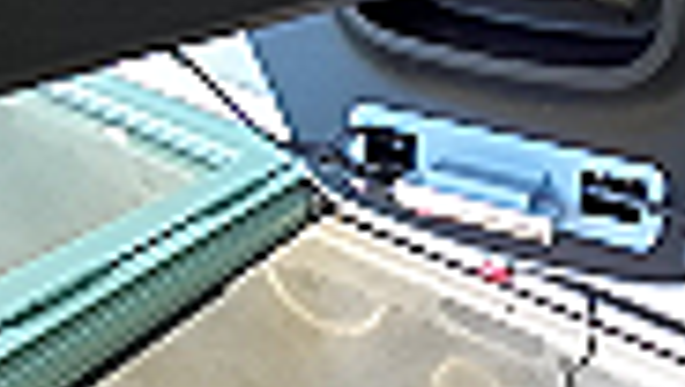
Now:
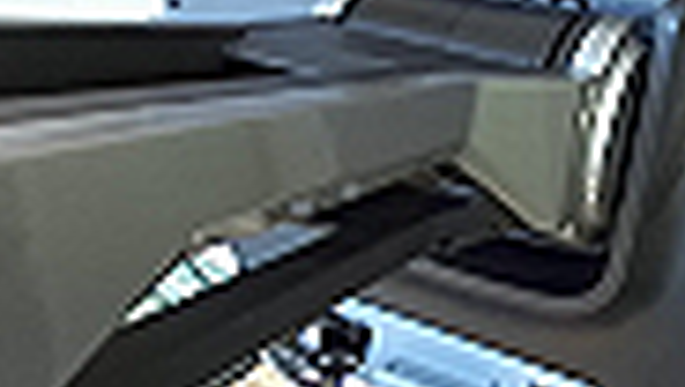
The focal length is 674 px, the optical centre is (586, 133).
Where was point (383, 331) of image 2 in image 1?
[428, 137]
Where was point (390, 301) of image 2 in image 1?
[434, 107]
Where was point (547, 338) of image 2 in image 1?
[597, 122]
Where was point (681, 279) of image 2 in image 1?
out of view
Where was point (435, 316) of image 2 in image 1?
[481, 115]
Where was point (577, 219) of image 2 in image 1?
out of view
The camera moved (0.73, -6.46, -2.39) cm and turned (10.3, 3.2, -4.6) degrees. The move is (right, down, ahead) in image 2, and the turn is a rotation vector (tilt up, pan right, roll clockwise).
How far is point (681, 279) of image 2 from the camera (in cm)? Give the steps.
In image 1: out of view, so can't triangulate
Estimated depth ≈ 38.7 cm
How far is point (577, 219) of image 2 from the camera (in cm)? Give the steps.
In image 1: out of view, so can't triangulate
Estimated depth ≈ 34.5 cm
